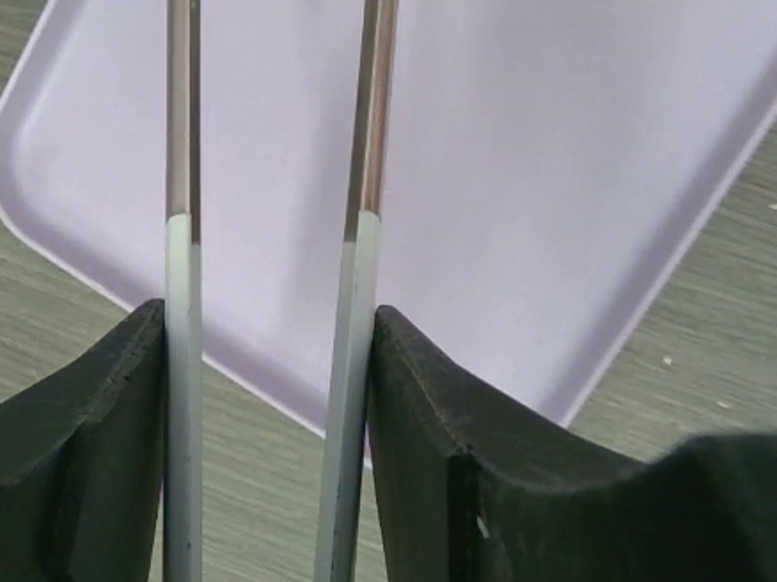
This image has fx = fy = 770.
Pushing the tray located at column 627, row 2 rightward: does that bring it nearer the image centre?
no
With pixel columns counted from the left edge, is the metal tweezers located at column 178, row 543's column minus the centre column positive or negative?
negative
